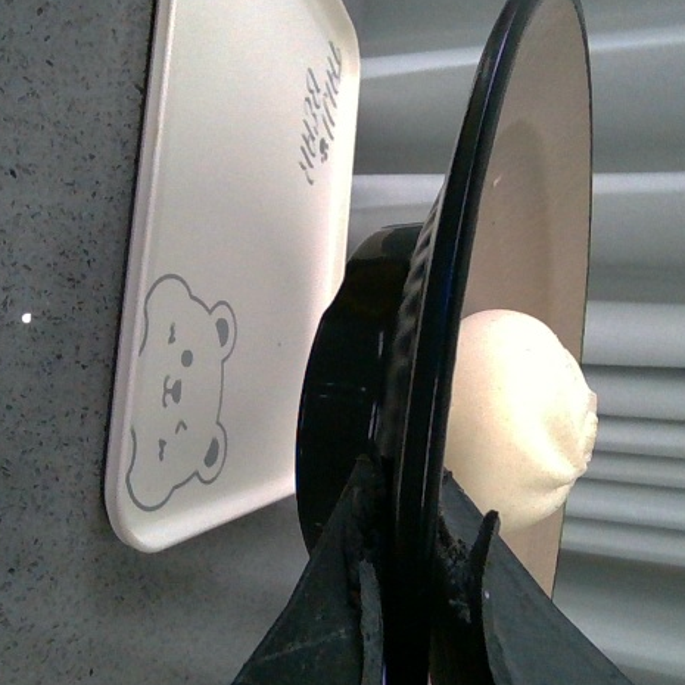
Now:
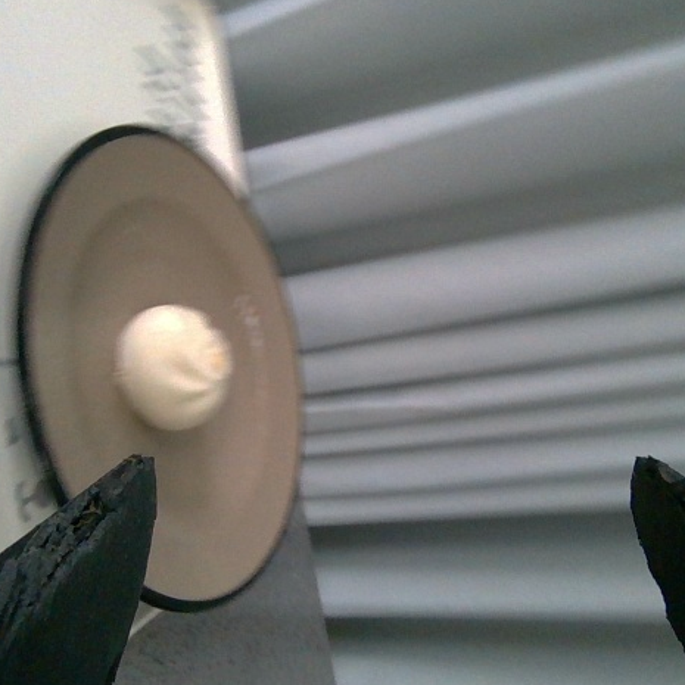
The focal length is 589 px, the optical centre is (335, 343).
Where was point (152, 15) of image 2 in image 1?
[319, 45]
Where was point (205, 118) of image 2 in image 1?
[334, 138]
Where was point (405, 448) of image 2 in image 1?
hidden
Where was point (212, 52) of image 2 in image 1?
[350, 86]
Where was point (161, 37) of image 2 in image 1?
[325, 65]
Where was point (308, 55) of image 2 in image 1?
[427, 109]
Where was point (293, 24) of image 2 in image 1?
[423, 81]
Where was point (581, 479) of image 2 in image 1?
[583, 521]
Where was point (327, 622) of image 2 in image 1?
hidden
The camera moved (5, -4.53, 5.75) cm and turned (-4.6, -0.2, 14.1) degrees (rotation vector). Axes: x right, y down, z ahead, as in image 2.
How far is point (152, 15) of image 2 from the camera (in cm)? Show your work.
In image 1: (319, 45)
Lens distortion: small
Without the rotation = (319, 45) rotated by (4.6, 0.2, -14.1) degrees = (239, -3)
Shift in x = 239 - 152 = 87 px
Pixels from centre = 239 - 335 = -96 px
Depth = (focal length · move right - pixels from centre · move ahead) / shift = (589 · 5 - (-96) · 5.75) / 87 = (2945 - (-552)) / 87 = 3497 / 87 = 40.2 cm
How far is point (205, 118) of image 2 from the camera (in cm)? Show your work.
In image 1: (334, 138)
Lens distortion: small
Without the rotation = (334, 138) rotated by (4.6, 0.2, -14.1) degrees = (279, 90)
Shift in x = 279 - 205 = 74 px
Pixels from centre = 279 - 335 = -56 px
Depth = (focal length · move right - pixels from centre · move ahead) / shift = (589 · 5 - (-56) · 5.75) / 74 = (2945 - (-322)) / 74 = 3267 / 74 = 44.1 cm
